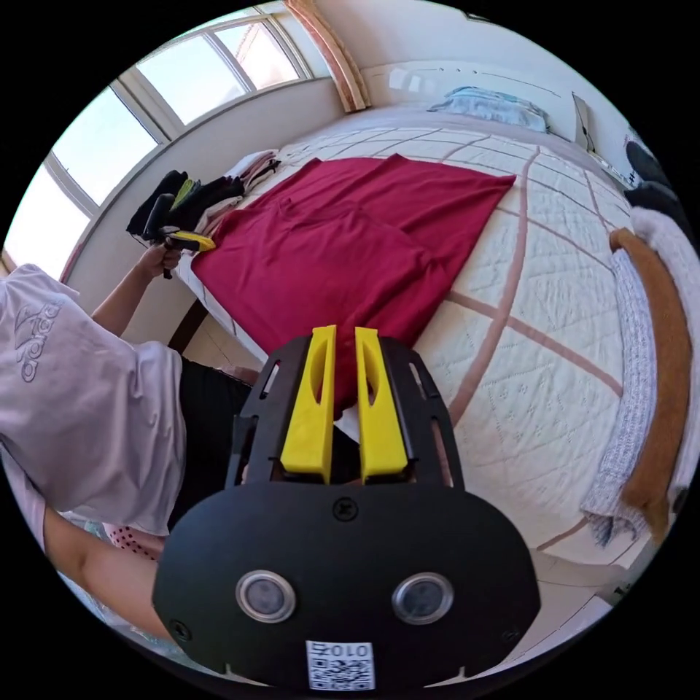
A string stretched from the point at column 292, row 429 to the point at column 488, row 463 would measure 154 millimeters.
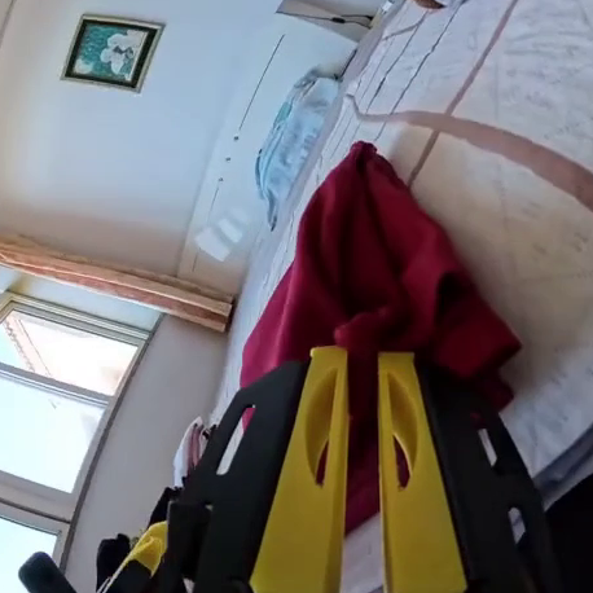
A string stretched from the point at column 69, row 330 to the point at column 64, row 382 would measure 544 millimeters.
